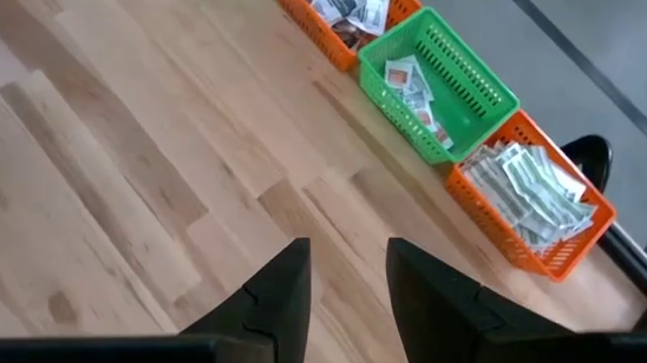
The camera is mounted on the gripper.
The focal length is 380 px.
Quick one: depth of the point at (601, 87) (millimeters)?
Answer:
1644 mm
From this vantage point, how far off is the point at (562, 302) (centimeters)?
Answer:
41.9 cm
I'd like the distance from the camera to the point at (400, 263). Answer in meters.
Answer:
0.091 m
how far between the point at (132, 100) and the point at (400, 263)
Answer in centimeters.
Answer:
39.1 cm
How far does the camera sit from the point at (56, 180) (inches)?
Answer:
14.2 in
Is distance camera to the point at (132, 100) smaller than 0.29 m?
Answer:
No
